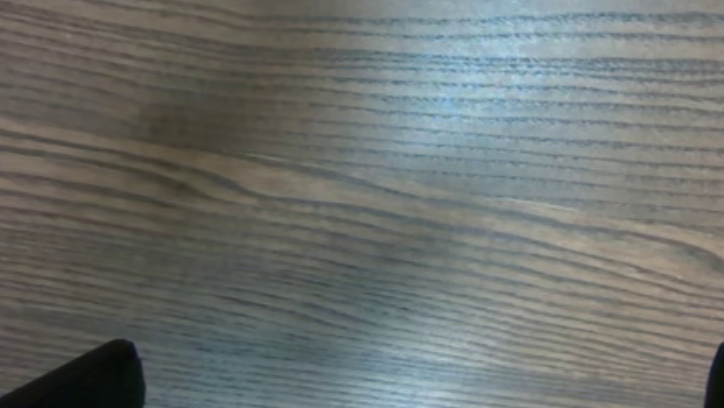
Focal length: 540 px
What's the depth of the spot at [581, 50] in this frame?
roughly 197 millimeters
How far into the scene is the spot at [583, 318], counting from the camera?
roughly 221 millimeters
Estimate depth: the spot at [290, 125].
roughly 204 millimeters
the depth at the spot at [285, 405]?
roughly 229 millimeters
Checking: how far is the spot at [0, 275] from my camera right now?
roughly 217 millimeters
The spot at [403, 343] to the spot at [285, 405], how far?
roughly 56 millimeters
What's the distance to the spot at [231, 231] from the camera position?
roughly 213 millimeters
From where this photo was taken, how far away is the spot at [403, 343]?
roughly 223 millimeters
